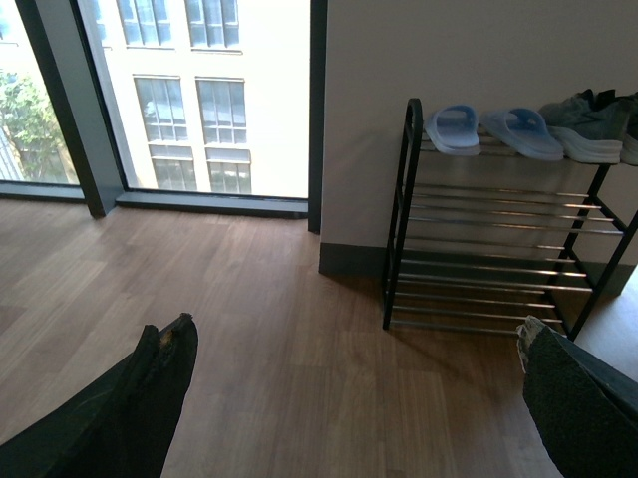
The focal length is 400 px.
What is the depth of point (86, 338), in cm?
97.0
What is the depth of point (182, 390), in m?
0.090
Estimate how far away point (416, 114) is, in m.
0.727
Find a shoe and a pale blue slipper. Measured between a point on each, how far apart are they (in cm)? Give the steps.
Shoe: at (588, 123), depth ≈ 69.2 cm
Pale blue slipper: at (451, 126), depth ≈ 74.9 cm
Difference across the image ≈ 22.4 cm
Depth difference = 74.9 - 69.2 = 5.7 cm
Straight-line distance = sqrt(difference across the image^2 + depth difference^2) = sqrt(22.4^2 + 5.7^2) = 23.1 cm
